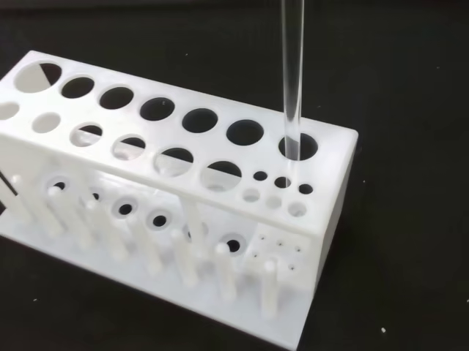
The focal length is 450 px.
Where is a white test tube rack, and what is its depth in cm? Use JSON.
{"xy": [183, 190], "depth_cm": 23.1}
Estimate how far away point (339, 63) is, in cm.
40.8
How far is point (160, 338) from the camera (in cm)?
27.5
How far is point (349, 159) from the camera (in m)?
0.240
